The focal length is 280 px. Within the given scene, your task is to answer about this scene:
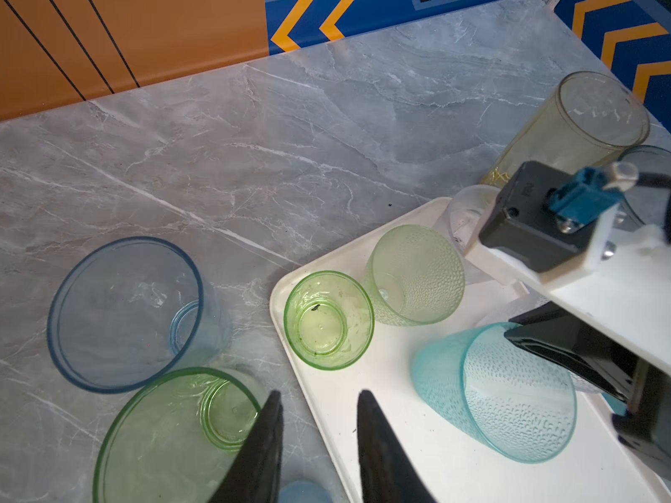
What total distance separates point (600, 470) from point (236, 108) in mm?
564

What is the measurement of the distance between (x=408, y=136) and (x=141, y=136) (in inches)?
14.11

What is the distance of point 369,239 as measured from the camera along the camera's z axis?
338 mm

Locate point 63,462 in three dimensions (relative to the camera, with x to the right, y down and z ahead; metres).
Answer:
(-0.239, 0.174, 0.238)

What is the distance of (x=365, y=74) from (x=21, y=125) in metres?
0.47

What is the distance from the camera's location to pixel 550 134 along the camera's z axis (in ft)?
0.90

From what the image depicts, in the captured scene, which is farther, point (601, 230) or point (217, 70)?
point (217, 70)

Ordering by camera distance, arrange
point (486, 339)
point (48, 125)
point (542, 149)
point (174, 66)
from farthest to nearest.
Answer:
point (174, 66) > point (48, 125) > point (542, 149) > point (486, 339)

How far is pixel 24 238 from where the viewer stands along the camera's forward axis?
0.29 m

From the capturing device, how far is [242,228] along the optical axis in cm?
32.9

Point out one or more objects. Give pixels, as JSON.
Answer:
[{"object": "dimpled green glass", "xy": [414, 275]}, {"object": "small green glass", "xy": [328, 319]}]

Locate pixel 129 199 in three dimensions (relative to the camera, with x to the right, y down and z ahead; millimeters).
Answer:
(-245, -58, 321)

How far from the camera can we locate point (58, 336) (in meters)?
0.15

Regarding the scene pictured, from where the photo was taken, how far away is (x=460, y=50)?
481 mm

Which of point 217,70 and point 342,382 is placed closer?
point 342,382

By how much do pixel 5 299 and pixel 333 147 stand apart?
39.3 centimetres

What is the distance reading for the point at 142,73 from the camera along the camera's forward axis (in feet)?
1.26

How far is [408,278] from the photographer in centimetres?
22.8
